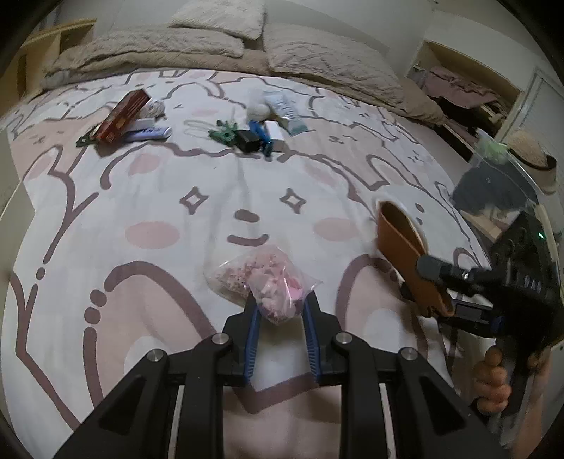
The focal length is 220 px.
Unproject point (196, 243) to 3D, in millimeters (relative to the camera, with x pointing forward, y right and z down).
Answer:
(158, -64, 0)

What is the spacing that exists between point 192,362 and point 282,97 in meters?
0.403

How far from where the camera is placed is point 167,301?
12.6cm

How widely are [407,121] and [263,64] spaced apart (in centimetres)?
67.2

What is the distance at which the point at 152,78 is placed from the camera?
0.387m

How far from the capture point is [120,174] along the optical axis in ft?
0.596

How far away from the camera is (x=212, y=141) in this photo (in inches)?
9.80

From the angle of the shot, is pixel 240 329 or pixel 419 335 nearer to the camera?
pixel 240 329

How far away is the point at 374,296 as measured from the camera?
6.73 inches

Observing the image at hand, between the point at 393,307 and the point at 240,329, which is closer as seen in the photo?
the point at 240,329

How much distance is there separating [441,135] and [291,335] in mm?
1410

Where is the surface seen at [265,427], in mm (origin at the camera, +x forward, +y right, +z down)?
(93, -8, 109)

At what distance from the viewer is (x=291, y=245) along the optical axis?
181 millimetres

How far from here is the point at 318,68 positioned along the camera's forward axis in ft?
2.024

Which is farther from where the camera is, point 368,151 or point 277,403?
point 368,151

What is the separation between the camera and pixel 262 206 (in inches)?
7.91

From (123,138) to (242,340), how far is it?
0.307 m

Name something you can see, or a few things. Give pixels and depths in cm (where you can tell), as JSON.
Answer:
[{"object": "container", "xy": [500, 180]}, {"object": "red box", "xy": [123, 114], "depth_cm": 18.7}, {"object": "black block", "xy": [248, 140], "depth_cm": 24.3}, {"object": "bed", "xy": [141, 198], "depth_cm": 17.0}, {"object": "holder", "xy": [405, 247], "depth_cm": 15.1}, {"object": "tube", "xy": [286, 111], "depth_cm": 31.9}]
